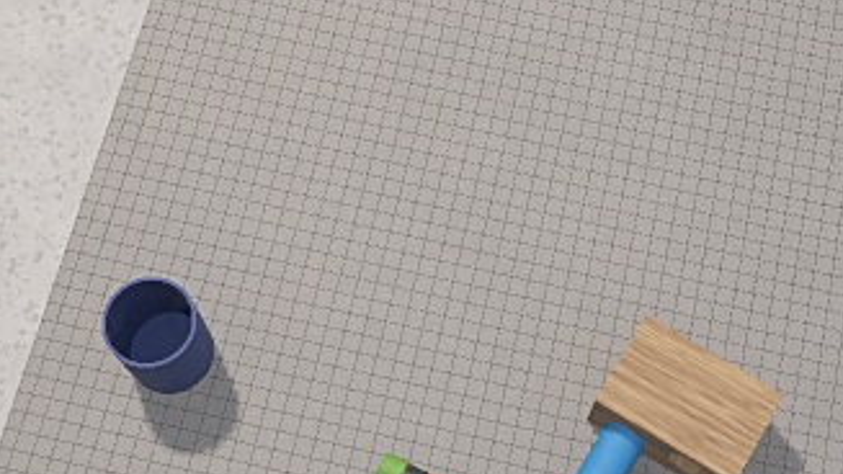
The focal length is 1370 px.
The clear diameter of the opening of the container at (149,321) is 0.040m.
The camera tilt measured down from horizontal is 70 deg.
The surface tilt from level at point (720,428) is 0 deg.
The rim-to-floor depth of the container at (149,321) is 0.053m.
